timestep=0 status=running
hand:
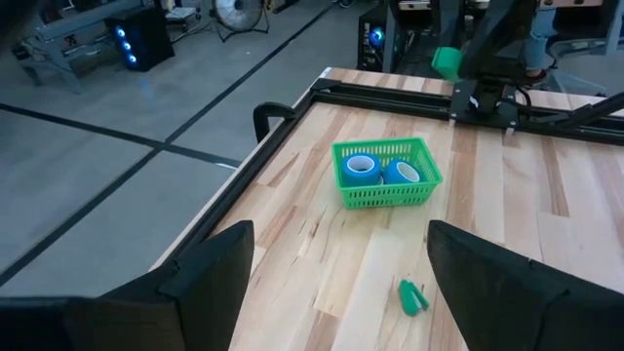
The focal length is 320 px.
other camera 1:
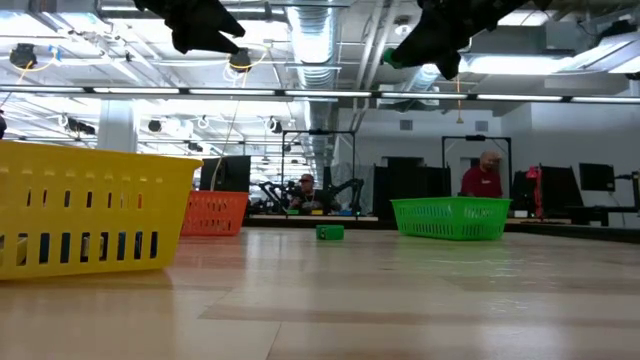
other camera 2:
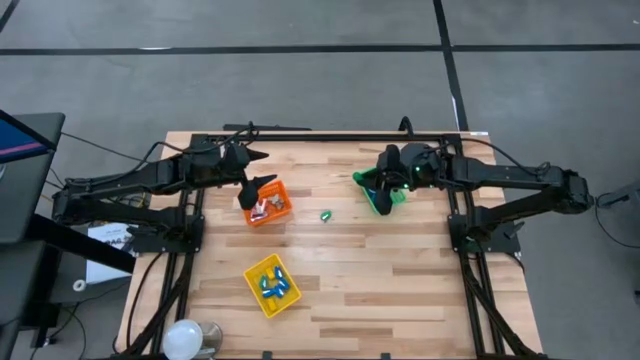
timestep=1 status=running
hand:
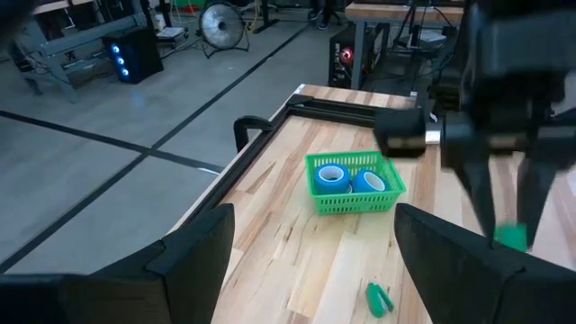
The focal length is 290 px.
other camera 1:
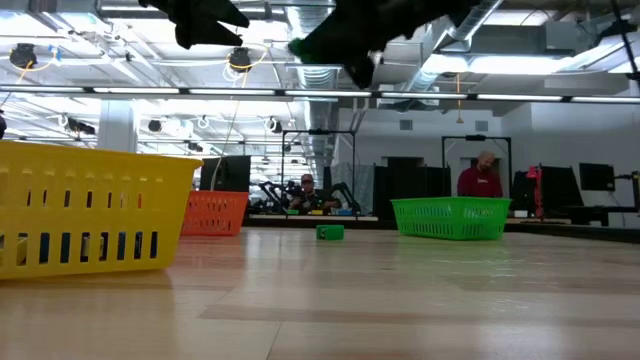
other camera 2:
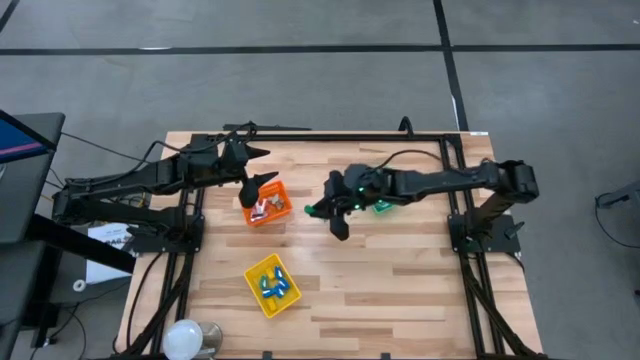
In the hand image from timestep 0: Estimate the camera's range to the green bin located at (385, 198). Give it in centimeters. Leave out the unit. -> 48
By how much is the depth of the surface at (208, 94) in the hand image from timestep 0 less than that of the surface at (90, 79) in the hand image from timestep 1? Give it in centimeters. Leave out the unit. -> 69
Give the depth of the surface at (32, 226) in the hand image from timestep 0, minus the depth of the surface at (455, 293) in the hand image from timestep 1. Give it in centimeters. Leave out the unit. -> 161
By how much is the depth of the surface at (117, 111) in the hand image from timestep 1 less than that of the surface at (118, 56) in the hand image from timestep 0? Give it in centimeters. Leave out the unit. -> 78
